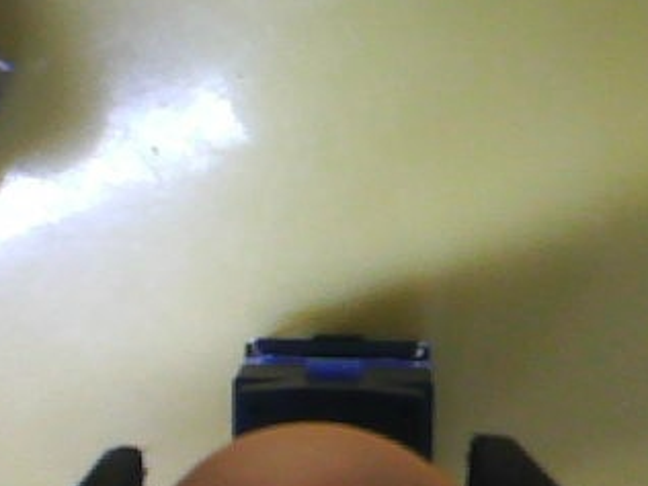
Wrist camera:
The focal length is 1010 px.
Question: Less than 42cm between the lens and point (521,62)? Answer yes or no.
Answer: yes

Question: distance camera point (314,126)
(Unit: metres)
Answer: 0.175m

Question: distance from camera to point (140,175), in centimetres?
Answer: 17.7cm

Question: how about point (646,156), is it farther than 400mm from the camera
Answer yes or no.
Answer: no

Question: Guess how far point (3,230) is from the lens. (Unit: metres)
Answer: 0.179m

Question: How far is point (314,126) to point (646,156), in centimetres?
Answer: 5.7cm

